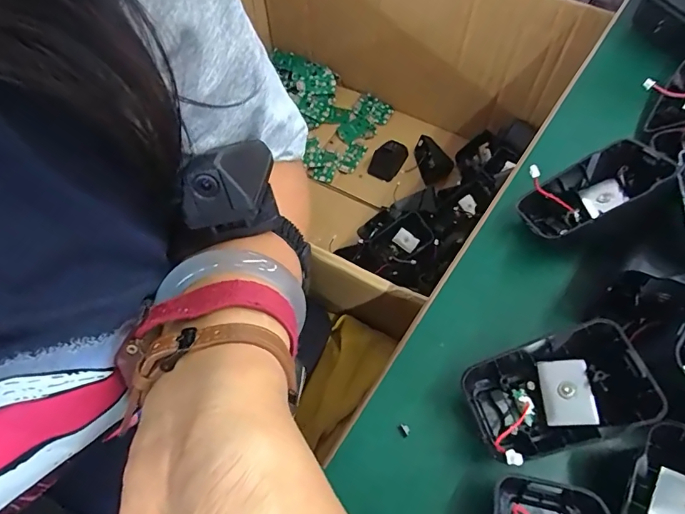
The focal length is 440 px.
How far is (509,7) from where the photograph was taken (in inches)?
21.25

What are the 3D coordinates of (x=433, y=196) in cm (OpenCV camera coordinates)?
(12.7, -8.4, 61.7)

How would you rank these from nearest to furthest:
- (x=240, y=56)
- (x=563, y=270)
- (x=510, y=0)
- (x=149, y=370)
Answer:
(x=149, y=370) < (x=240, y=56) < (x=563, y=270) < (x=510, y=0)

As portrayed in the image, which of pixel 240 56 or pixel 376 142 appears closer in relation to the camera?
pixel 240 56

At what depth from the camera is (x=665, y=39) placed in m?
0.317

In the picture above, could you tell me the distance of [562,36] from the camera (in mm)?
526

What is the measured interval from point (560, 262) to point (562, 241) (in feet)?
0.043

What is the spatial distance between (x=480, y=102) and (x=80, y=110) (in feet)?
2.031

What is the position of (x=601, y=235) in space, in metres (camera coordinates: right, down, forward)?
(0.136, -0.011, 0.231)

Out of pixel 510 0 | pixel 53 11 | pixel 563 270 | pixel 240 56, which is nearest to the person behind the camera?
pixel 53 11

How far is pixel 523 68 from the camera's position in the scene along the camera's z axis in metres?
0.580

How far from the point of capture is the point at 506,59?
58.9 cm

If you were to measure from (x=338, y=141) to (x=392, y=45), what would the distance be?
16.3 centimetres

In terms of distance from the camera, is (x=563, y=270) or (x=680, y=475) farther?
(x=563, y=270)

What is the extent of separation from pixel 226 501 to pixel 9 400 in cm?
10.1

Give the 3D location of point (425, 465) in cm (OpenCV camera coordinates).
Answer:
(3.9, 9.7, 20.3)

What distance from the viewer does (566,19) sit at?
512 mm

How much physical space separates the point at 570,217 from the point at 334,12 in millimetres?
589

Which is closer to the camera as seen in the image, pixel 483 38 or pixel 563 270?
pixel 563 270

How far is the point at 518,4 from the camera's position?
20.90 inches

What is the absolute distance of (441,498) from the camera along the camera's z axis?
19.5 centimetres

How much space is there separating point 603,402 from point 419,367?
81 mm

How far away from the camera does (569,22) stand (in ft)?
1.675
